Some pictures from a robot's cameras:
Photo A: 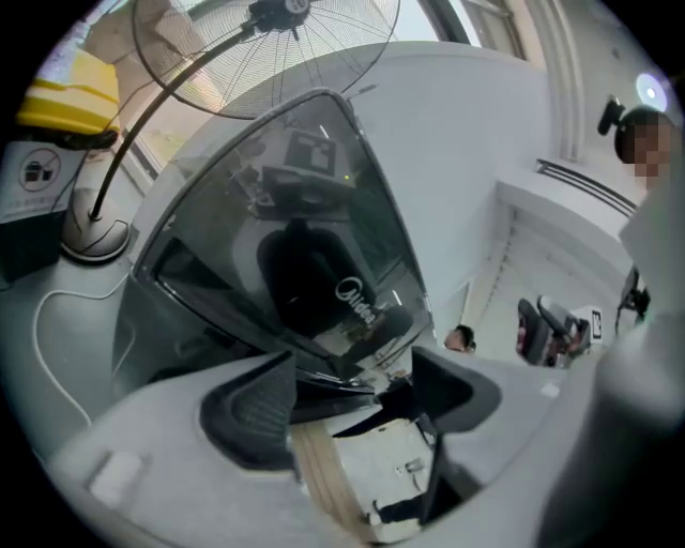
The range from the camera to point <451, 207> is 105.1 centimeters.
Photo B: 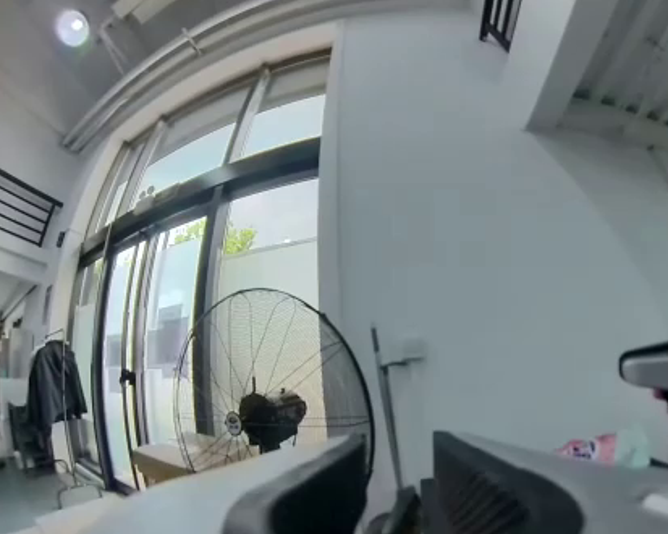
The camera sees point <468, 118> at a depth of 116.6 centimeters.
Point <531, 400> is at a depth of 62.7 centimeters.
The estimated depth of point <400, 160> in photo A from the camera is 75.0 centimeters.
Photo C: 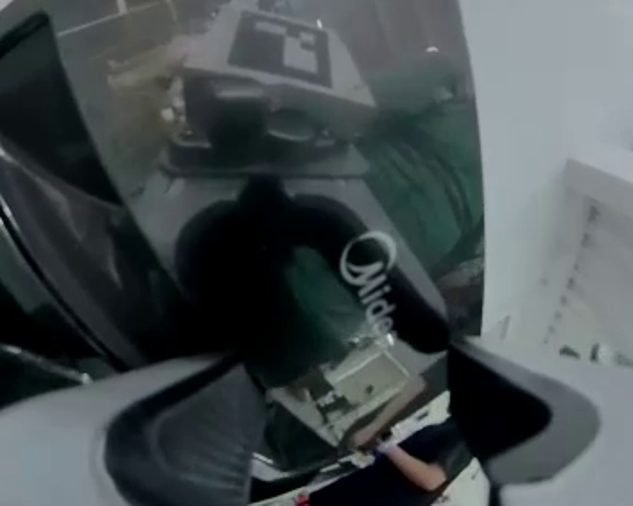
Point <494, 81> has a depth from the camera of 80.4 centimeters.
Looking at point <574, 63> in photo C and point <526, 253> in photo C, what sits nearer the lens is point <574, 63> in photo C.
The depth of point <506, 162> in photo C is 104.2 centimeters.
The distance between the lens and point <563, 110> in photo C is 93.3 centimeters.
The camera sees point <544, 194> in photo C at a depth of 123.0 centimeters.
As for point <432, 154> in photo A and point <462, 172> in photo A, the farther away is point <462, 172> in photo A.
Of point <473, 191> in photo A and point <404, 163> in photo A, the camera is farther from point <473, 191> in photo A.
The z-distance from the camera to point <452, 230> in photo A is 120.1 centimeters.
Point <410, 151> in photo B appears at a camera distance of 117.8 centimeters.
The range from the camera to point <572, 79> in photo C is 83.8 centimeters.
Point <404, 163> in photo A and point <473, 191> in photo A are 74.9 centimeters apart.
